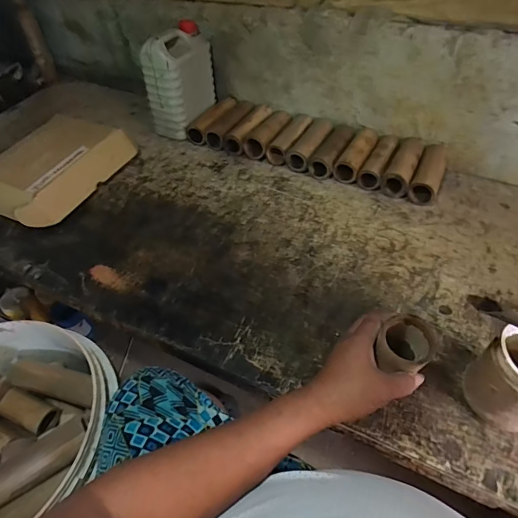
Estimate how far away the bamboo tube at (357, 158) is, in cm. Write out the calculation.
Edges: (369, 128), (339, 181)
Physical size ≈ 14.1 cm
Apparent size = √((369 − 339)² + (181 − 128)²) = 61 px
Focal length ≈ 400 px
Depth = focal length × physical size ÷ apparent size = 400 × 14.1 ÷ 61 = 92.5 cm
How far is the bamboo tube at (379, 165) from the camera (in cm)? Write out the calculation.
Edges: (388, 135), (364, 189)
Physical size ≈ 13.4 cm
Apparent size = √((388 − 364)² + (189 − 135)²) = 59 px
Depth = focal length × physical size ÷ apparent size = 400 × 13.4 ÷ 59 = 90.8 cm
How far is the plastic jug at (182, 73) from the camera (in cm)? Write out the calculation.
Edges: (162, 32), (185, 139)
Physical size ≈ 27.2 cm
Apparent size = √((185 − 162)² + (139 − 32)²) = 109 px
Depth = focal length × physical size ÷ apparent size = 400 × 27.2 ÷ 109 = 99.8 cm
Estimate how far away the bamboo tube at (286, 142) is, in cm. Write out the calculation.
Edges: (304, 114), (272, 164)
Physical size ≈ 14.9 cm
Apparent size = √((304 − 272)² + (164 − 114)²) = 59 px
Depth = focal length × physical size ÷ apparent size = 400 × 14.9 ÷ 59 = 101.0 cm
